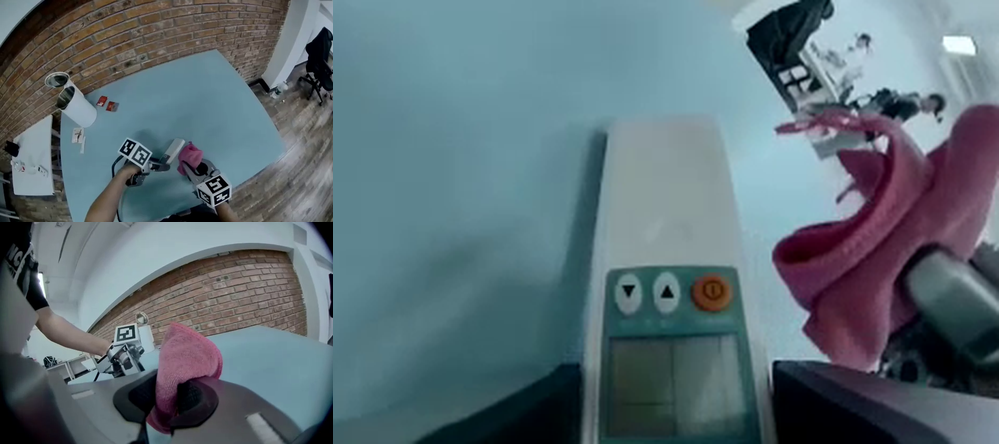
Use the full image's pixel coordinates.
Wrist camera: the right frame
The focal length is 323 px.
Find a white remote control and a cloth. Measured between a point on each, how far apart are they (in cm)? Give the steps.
White remote control: pixel (672, 311), depth ~ 9.0 cm
Cloth: pixel (907, 230), depth ~ 10.4 cm
Gap across the image ~ 8.9 cm
Depth gap = 10.4 - 9.0 = 1.4 cm
Total distance = sqrt(gap across the image**2 + depth gap**2) = sqrt(8.9**2 + 1.4**2) = 9.0 cm
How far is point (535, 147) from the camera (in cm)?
12.8
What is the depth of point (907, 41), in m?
3.180
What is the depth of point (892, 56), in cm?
330.1
